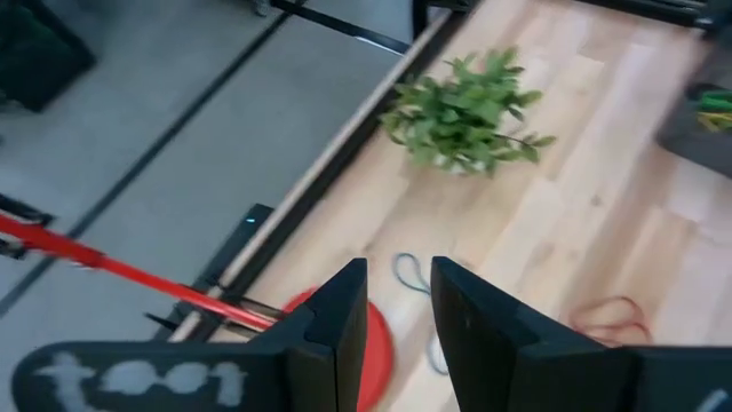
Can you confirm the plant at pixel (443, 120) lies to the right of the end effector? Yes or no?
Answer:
yes
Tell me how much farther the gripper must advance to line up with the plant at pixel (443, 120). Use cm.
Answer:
30 centimetres
